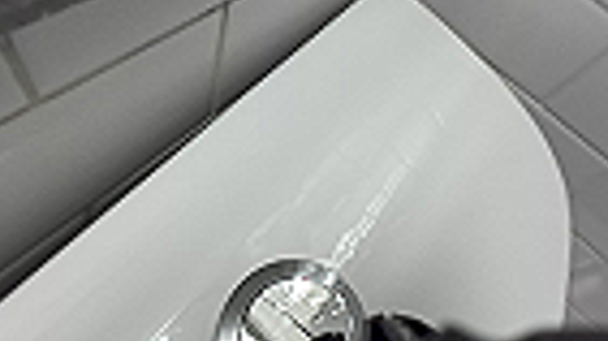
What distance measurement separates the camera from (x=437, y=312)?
0.158 meters

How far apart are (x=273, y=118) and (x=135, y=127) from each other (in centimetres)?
6.1

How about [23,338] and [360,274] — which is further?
[360,274]

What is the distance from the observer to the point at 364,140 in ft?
0.640

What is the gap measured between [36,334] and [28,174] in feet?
0.172

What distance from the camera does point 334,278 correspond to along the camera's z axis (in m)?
0.153

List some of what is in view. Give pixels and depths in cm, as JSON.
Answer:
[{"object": "flush button", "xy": [291, 312], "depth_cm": 14.3}]

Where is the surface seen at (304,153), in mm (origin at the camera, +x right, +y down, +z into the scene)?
(0, -8, 183)

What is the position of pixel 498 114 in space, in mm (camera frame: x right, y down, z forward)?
(118, -34, 232)

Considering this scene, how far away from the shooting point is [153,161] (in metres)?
0.200

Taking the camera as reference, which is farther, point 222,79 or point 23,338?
point 222,79

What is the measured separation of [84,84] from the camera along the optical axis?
0.410ft

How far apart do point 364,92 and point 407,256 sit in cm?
9.3

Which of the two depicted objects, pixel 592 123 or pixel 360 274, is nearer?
pixel 360 274

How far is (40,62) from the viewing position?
10.7 cm

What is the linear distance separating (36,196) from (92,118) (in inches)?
1.46

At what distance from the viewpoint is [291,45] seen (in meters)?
0.237

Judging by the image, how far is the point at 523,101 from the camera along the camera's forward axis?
30.6 cm
